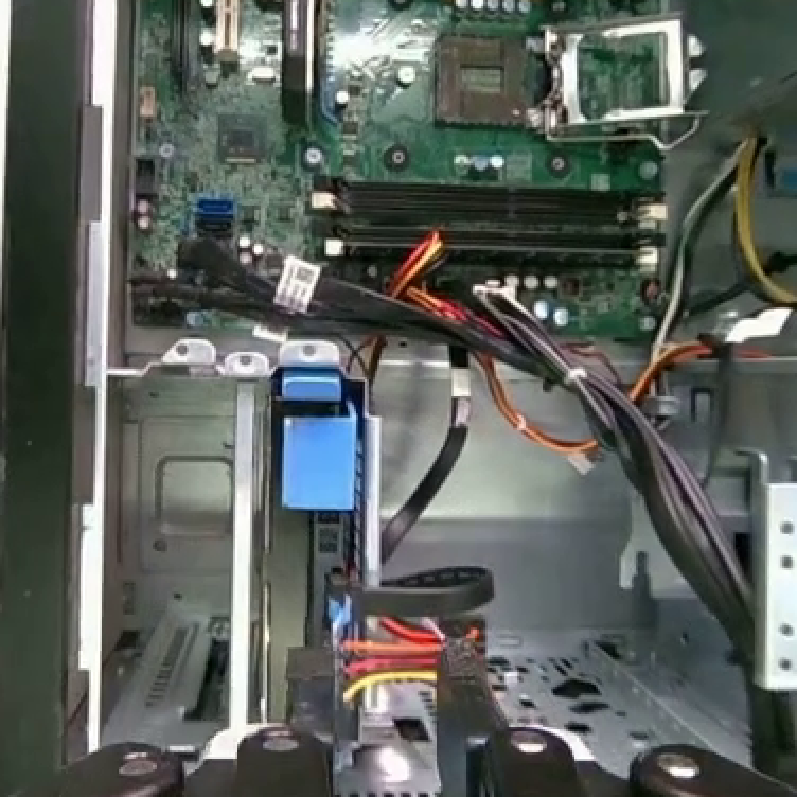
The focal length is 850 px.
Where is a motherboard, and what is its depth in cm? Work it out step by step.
Location: (408, 37)
Edge pixels: (137, 73), (679, 90)
Size in the image = √((679 - 137)² + (90 - 73)²) = 542 px
True size ≈ 24.3 cm
Depth = focal length · true size / size in the image = 850 · 24.3 / 542 = 38.1 cm
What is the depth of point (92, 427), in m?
0.23
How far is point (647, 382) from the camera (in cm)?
36.8
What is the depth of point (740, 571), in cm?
28.4
